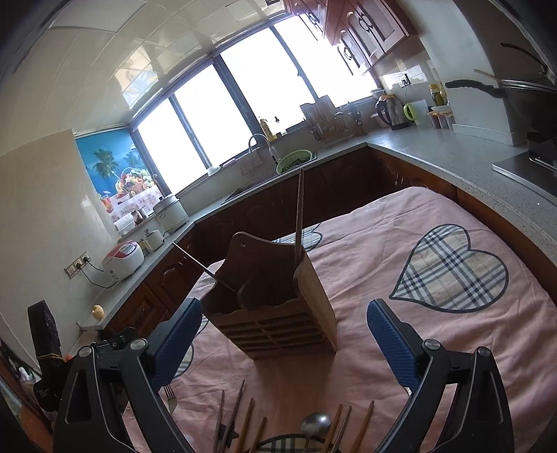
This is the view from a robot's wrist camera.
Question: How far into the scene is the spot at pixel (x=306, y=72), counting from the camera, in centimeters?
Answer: 159.5 cm from the camera.

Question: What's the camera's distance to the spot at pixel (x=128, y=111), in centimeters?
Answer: 167.4 cm or so.

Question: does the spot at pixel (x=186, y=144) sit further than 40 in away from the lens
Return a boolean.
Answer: true

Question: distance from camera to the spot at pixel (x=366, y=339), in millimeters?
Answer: It's roughly 251 mm from the lens.

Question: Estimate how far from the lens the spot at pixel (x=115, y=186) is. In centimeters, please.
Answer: The camera is 161.4 cm from the spot at pixel (x=115, y=186).

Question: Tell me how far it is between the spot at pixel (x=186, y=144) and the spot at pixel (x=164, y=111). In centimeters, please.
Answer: Around 52.9 cm.

